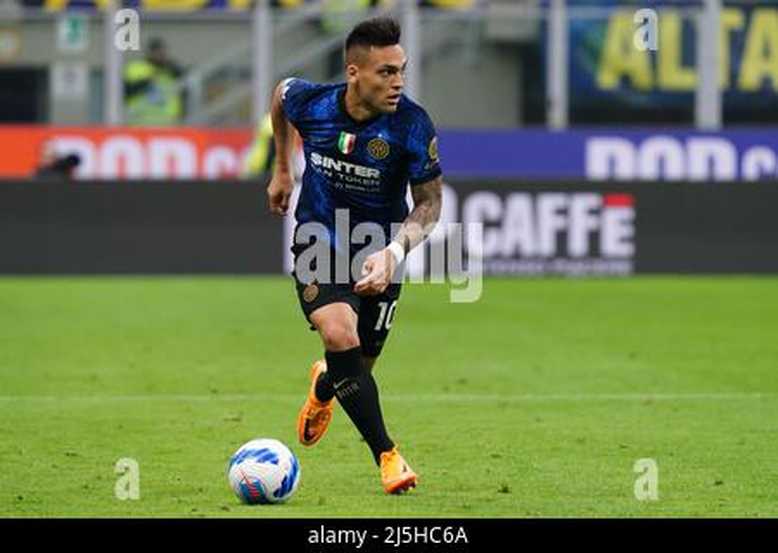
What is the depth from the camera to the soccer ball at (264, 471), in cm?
863.3
